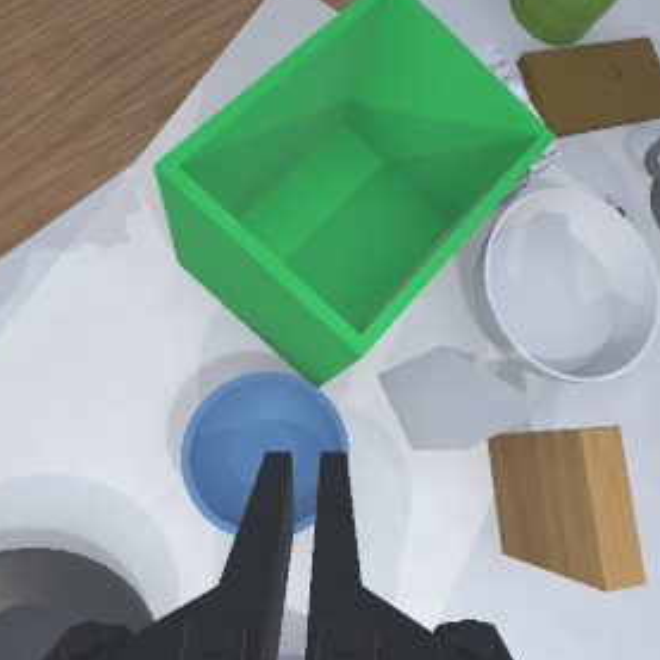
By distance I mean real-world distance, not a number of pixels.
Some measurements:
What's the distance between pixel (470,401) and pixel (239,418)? 15 cm
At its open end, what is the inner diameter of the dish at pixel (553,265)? 14 cm
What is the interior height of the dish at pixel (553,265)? 3 cm
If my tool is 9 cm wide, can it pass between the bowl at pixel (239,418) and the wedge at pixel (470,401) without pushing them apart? no
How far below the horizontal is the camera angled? 73°
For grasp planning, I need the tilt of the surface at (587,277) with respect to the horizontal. 0°
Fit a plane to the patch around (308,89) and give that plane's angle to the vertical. 0°
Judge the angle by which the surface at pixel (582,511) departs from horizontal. 89°
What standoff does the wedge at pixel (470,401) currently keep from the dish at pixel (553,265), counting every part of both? 3 cm
